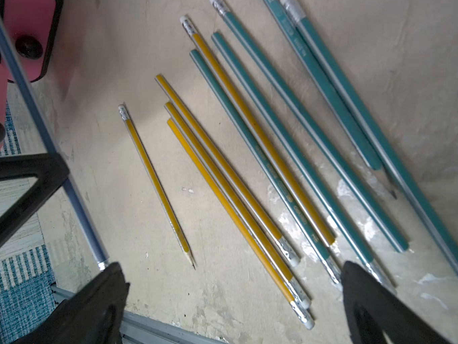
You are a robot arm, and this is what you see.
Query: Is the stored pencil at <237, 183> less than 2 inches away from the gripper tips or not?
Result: No
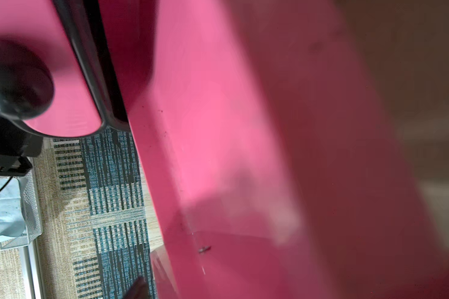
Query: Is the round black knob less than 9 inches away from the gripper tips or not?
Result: Yes
